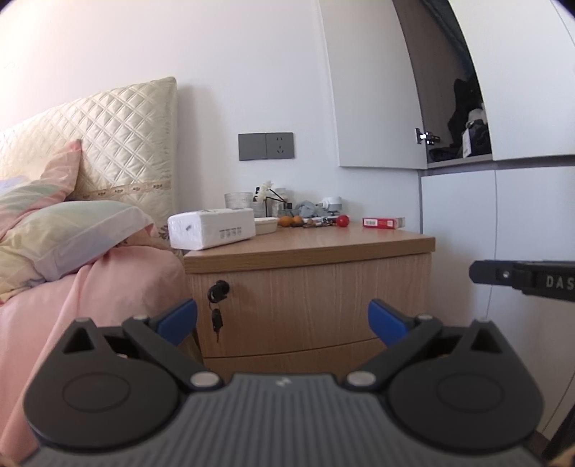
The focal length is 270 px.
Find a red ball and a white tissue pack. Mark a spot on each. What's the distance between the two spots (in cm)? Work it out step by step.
Red ball: at (343, 220), depth ≈ 61.9 cm
White tissue pack: at (212, 228), depth ≈ 40.6 cm
Offset across the image ≈ 25.3 cm
Depth offset = 61.9 − 40.6 = 21.3 cm
Straight-line distance = √(offset across the image² + depth offset²) = √(25.3² + 21.3²) = 33.1 cm
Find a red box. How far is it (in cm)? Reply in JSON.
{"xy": [383, 223], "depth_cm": 54.5}
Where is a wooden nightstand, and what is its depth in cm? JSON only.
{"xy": [309, 248], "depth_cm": 37.2}
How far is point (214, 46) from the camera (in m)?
0.708
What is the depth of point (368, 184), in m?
0.853
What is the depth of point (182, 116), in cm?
73.2
